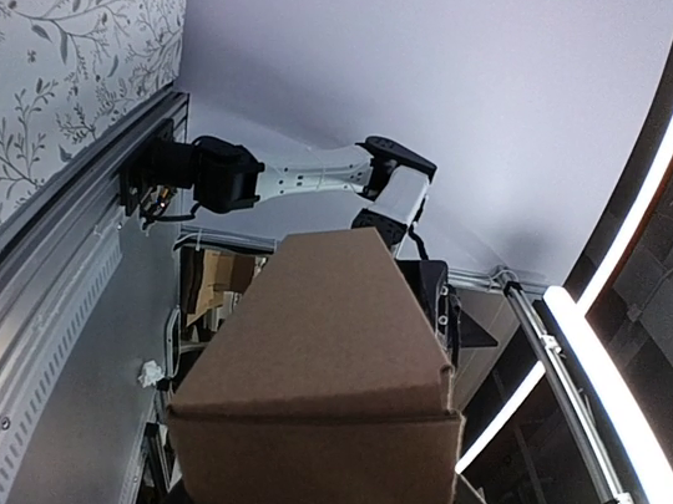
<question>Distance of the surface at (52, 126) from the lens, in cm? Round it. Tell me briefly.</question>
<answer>The depth of the surface at (52, 126) is 27 centimetres.</answer>
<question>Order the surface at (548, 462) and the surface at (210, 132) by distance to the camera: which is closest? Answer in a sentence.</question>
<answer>Out of the surface at (548, 462) and the surface at (210, 132), closest to the camera is the surface at (210, 132).</answer>
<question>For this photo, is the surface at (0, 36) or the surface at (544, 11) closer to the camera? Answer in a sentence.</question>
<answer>Of the surface at (0, 36) and the surface at (544, 11), the shallower in depth is the surface at (0, 36).</answer>
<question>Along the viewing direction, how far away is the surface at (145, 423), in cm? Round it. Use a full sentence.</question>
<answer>The distance from the camera to the surface at (145, 423) comes out to 68 centimetres.</answer>
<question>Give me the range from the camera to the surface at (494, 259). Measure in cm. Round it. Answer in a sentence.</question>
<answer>The image puts the surface at (494, 259) at a depth of 90 centimetres.</answer>
